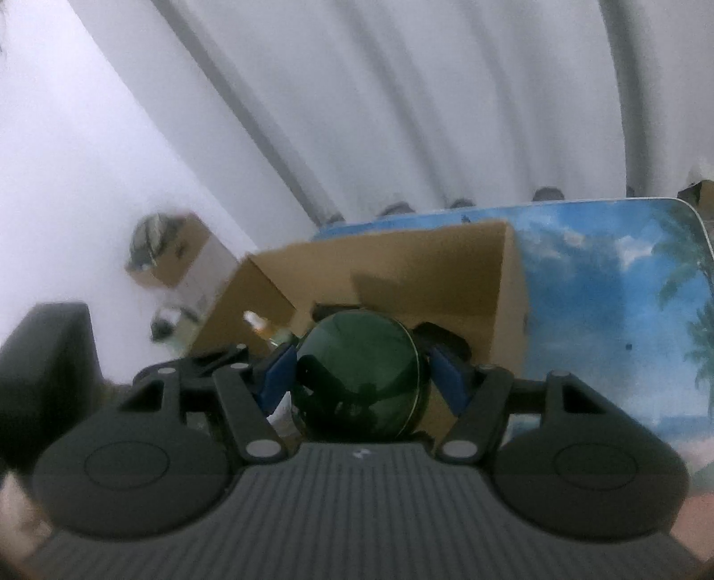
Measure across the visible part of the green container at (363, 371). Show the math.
True span ≈ 5.1 cm
Opposite edges: (296, 376), (428, 376)
Span in pixels = 428 - 296 = 132 px
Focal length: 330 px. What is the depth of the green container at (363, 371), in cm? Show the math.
Depth = focal length * true span / span in pixels = 330 * 5.1 / 132 = 12.7 cm
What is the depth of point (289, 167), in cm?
135.7
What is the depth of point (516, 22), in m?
0.548
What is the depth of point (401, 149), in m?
1.054
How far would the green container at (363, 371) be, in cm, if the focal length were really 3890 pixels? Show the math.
Depth = focal length * true span / span in pixels = 3890 * 5.1 / 132 = 150.3 cm
